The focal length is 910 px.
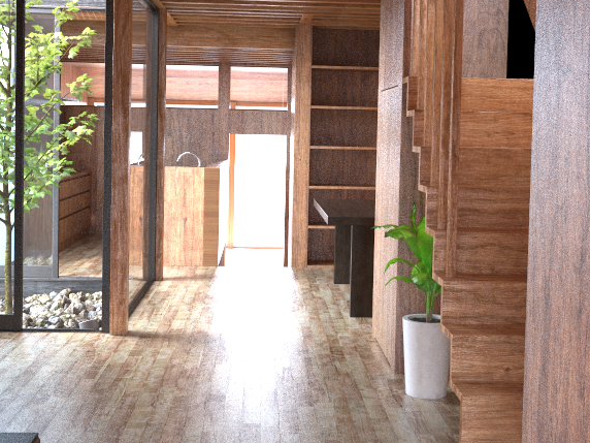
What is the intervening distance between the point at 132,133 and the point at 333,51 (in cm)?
311

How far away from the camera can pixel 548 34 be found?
7.79 feet

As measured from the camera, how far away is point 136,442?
3.84 meters

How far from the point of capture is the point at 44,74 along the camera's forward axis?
6504 millimetres

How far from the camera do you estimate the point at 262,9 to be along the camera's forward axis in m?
7.50

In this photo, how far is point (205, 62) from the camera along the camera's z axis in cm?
1098

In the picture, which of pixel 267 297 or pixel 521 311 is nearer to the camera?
pixel 521 311

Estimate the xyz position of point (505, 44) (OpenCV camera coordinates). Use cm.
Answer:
(136, -114, 582)

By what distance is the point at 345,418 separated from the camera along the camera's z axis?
165 inches

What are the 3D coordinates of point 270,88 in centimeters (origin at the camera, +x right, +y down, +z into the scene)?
(-30, -162, 1110)

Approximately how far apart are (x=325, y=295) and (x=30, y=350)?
2.62 meters

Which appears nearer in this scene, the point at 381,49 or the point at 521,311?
the point at 521,311

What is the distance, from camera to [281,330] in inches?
236

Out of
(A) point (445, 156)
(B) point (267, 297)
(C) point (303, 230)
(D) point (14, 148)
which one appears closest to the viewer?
(A) point (445, 156)

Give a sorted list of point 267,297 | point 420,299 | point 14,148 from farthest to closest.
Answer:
point 267,297 > point 14,148 > point 420,299

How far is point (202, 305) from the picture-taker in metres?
6.80

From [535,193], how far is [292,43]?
6.73 m

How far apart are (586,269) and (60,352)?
3.85 metres

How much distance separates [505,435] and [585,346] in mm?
1364

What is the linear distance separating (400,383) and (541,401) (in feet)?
7.88

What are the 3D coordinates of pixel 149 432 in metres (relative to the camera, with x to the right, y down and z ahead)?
(-0.62, 0.90, 3.97)

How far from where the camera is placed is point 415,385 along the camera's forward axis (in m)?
4.53

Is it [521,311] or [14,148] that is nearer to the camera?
[521,311]
